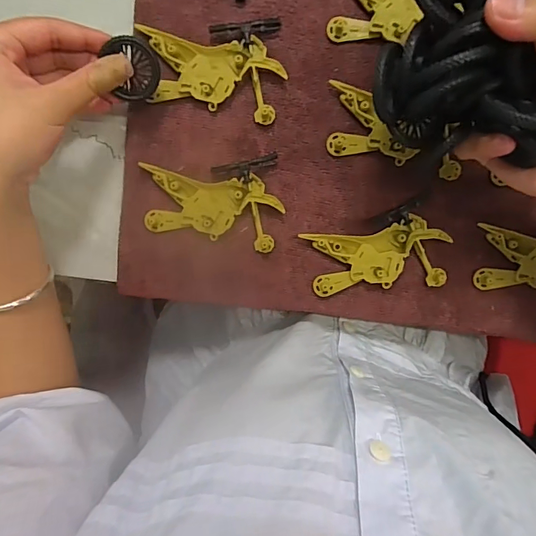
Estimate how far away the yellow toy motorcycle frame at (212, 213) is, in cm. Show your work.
Edge pixels: (157, 184), (285, 209)
Real span ≈ 9.7 cm
Span in pixels = √((285 - 157)² + (209 - 184)²) = 130 px
Focal length ≈ 420 px
Distance = focal length × real span / span in pixels = 420 × 9.7 / 130 = 31.3 cm
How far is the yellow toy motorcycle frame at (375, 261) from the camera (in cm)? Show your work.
Edge pixels: (314, 249), (450, 237)
Real span ≈ 10.1 cm
Span in pixels = √((450 - 314)² + (249 - 237)²) = 137 px
Distance = focal length × real span / span in pixels = 420 × 10.1 / 137 = 31.0 cm
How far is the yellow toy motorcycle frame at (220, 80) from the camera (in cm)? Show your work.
Edge pixels: (150, 46), (287, 73)
Real span ≈ 9.9 cm
Span in pixels = √((287 - 150)² + (73 - 46)²) = 140 px
Distance = focal length × real span / span in pixels = 420 × 9.9 / 140 = 29.7 cm
